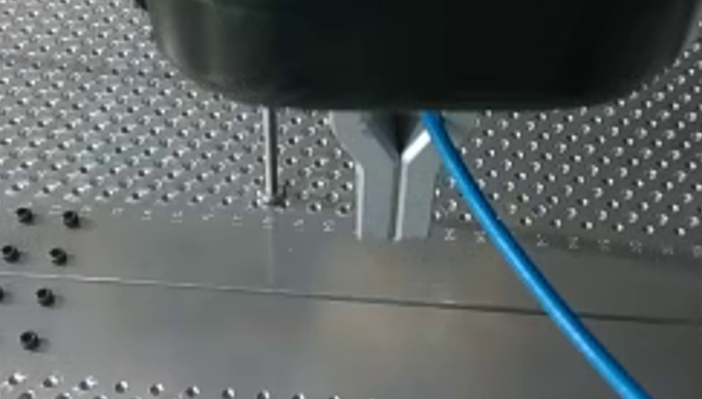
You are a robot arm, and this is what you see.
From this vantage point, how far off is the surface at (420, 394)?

50.3 cm

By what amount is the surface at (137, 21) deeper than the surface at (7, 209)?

12.8 cm

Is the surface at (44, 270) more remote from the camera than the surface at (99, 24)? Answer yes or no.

no

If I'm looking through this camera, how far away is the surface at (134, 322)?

52.4 cm

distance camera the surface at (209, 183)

59.5 cm

